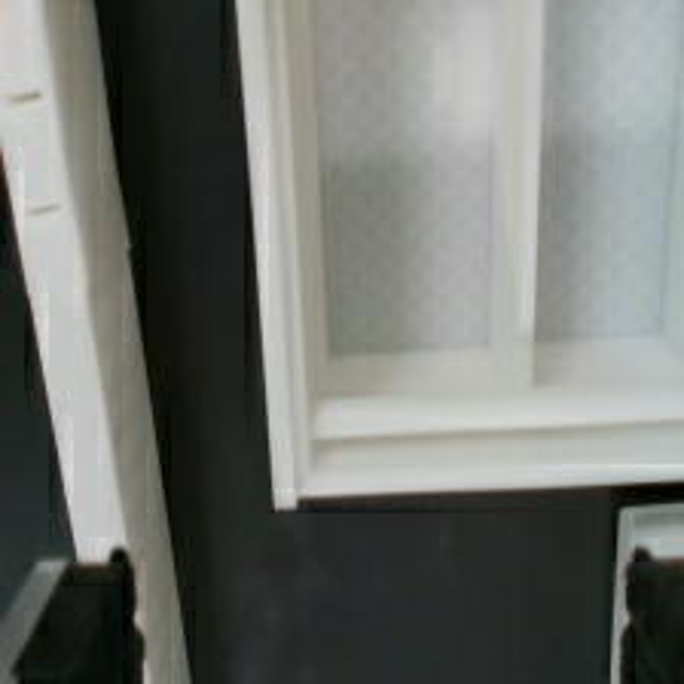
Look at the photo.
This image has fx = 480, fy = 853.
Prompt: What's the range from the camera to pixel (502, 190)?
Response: The camera is 15.8 centimetres from pixel (502, 190).

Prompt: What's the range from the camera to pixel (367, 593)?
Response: The camera is 20.8 centimetres from pixel (367, 593).

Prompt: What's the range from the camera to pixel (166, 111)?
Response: The camera is 17.6 centimetres from pixel (166, 111).

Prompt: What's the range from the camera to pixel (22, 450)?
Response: The camera is 20.4 centimetres from pixel (22, 450).

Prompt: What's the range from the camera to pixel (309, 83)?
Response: The camera is 16.6 centimetres from pixel (309, 83).

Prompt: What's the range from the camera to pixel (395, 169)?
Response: The camera is 17.4 centimetres from pixel (395, 169).

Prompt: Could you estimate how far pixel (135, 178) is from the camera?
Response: Approximately 18.2 centimetres.

